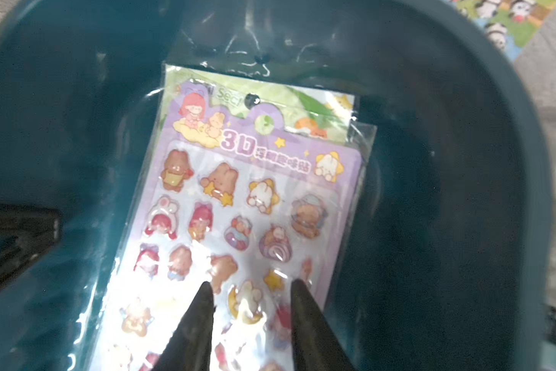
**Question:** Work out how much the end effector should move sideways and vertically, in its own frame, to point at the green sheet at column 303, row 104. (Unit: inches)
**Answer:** right: 0.9 inches / up: 2.0 inches

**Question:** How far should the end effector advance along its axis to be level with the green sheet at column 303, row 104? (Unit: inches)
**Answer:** approx. 2.1 inches

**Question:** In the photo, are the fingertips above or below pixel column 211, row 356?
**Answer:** above

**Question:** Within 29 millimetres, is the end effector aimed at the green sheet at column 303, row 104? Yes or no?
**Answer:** no

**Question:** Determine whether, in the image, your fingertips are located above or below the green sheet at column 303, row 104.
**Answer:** below

